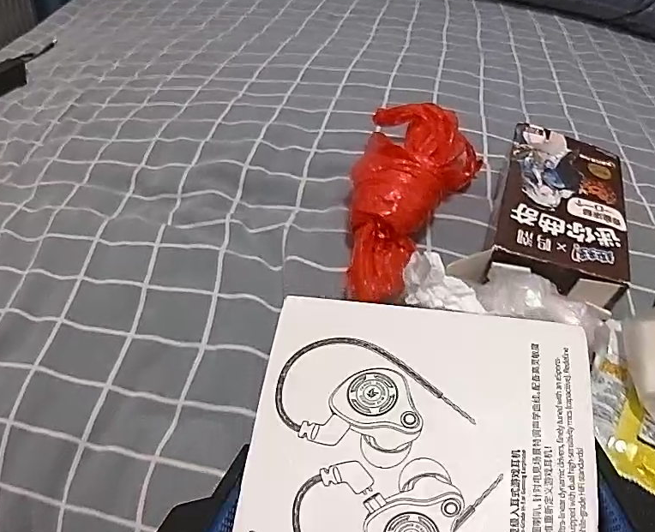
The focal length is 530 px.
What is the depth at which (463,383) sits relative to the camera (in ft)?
0.332

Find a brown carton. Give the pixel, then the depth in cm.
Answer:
[563, 216], 32.1 cm

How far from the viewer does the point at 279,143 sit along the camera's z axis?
0.451 metres

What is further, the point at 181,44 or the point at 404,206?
the point at 181,44

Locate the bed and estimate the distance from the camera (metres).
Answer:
(122, 207), 0.392 metres

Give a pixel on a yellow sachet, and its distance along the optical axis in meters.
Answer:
(636,439), 0.238 meters

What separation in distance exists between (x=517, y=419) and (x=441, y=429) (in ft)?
0.051

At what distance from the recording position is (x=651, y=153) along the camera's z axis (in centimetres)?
48.0

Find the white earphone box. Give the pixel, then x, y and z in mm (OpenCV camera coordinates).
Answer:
(422, 464), at (17, 37, 92)

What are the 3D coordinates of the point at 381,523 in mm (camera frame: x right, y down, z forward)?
(9, 46, 86)

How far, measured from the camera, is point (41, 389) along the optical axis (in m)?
0.272

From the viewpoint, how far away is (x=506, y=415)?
0.096 m

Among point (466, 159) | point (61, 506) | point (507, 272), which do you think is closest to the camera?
point (61, 506)

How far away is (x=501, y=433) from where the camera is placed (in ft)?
0.307

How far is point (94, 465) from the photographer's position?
250 millimetres

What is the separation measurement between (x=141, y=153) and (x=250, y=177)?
0.376 ft

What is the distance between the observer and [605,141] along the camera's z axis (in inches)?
19.27

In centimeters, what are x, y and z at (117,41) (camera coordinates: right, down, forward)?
(-31.2, -32.7, 67.6)

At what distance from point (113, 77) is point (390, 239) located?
453 mm

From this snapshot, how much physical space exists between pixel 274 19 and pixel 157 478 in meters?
0.667

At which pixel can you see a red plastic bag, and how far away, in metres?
(405,199), 0.330 metres

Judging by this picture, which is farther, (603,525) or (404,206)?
(404,206)
